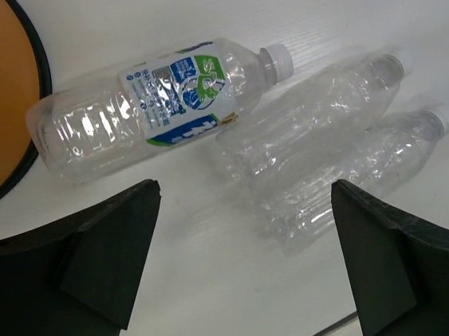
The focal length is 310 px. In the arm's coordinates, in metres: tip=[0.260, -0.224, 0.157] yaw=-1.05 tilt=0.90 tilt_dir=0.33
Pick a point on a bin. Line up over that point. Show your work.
Bin: pixel (16, 88)
Where the gripper would land: (216, 166)
Gap right in the picture ≈ -0.150 m
Gap up in the picture ≈ 0.063 m
Picture right, in the arm's axes = (cos(yaw), sin(yaw)) = (cos(-1.05), sin(-1.05)) = (0.498, -0.867)
Picture up, in the arm's axes = (-sin(yaw), cos(yaw)) = (0.867, 0.498)
Move = gap right × picture right + gap up × picture up = -0.150 × (0.498, -0.867) + 0.063 × (0.867, 0.498) = (-0.020, 0.161) m
New position = tip + move = (0.260, -0.224) + (-0.020, 0.161) = (0.240, -0.063) m
Length of the move = √((-0.020)² + 0.161²) = 0.162 m
Lined up to begin with (within 0.02 m)? 0.162 ≥ 0.02, so no
